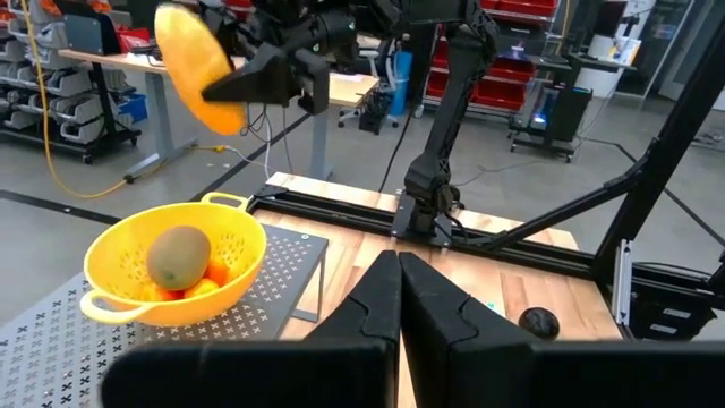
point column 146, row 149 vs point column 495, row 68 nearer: point column 146, row 149
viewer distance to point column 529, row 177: 3.27 meters
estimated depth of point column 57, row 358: 0.30 meters
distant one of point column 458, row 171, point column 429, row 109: point column 429, row 109
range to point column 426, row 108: 4.57 meters
